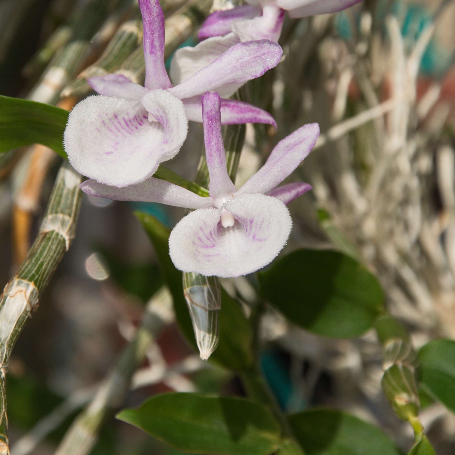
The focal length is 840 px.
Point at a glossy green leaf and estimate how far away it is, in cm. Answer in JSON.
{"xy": [228, 310], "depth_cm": 22.5}
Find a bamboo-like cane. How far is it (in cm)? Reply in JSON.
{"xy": [20, 314], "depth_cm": 17.5}
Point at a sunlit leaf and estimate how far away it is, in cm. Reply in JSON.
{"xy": [0, 125], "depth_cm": 18.2}
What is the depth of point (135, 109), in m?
0.172
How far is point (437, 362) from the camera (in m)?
0.225
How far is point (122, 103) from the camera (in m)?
0.170
